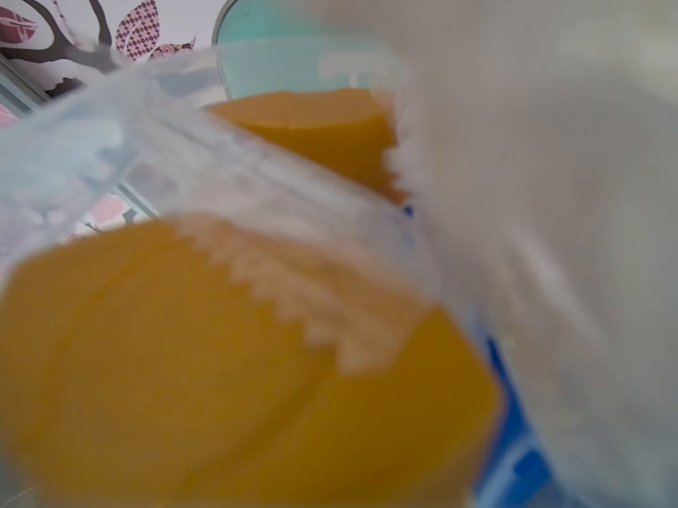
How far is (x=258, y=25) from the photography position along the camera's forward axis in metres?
0.237

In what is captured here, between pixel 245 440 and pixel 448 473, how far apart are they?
49mm

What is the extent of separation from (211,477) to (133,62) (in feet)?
1.608

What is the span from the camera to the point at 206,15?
0.400 m

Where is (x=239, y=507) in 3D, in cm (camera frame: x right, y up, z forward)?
(-1.9, -4.6, 7.0)

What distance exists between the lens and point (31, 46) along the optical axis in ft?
1.285

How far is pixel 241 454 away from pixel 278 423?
11mm

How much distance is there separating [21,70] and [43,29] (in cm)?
5.6

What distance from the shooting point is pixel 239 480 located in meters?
0.077

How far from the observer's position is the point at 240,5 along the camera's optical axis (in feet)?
0.770

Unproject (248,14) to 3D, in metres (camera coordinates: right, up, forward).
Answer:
(-0.066, 0.164, 0.235)

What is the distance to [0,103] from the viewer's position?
0.408 meters

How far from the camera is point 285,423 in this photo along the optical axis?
88 mm

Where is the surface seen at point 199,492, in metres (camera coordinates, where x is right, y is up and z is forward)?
(-0.029, -0.047, 0.076)

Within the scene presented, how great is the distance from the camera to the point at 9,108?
0.397 meters

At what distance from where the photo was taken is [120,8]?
1.253 ft
